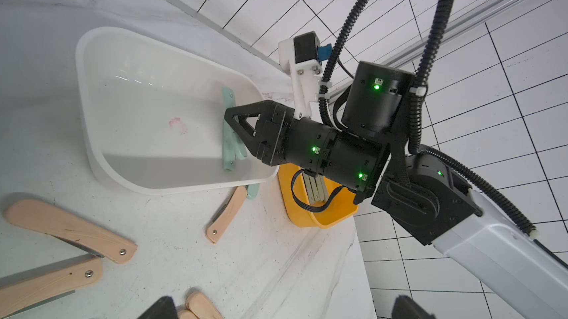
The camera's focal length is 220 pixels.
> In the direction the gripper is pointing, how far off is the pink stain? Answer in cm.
24.6
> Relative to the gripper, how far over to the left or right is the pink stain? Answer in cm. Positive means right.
-14.2
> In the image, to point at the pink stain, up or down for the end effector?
up
